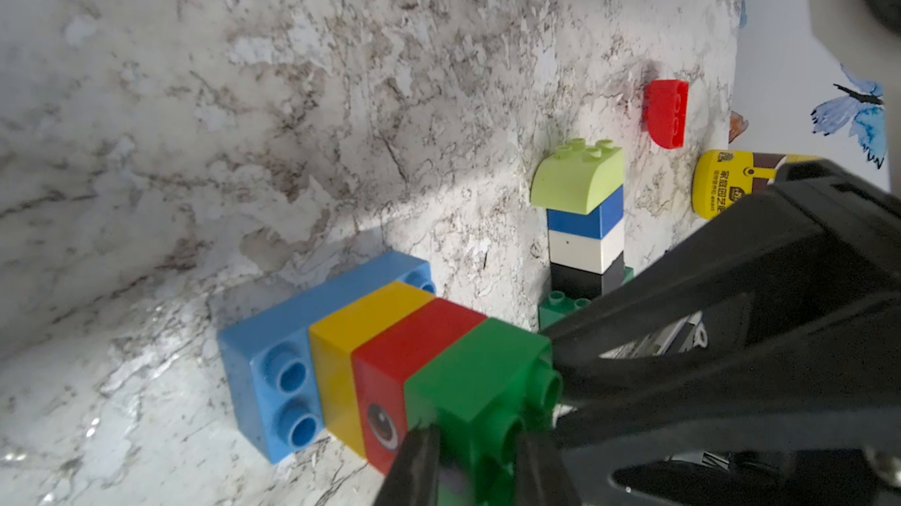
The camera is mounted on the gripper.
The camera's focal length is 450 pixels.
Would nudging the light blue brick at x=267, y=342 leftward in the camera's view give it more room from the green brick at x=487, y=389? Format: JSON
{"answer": "yes"}
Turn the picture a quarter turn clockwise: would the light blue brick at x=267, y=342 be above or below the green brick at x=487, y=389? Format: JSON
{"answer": "above"}
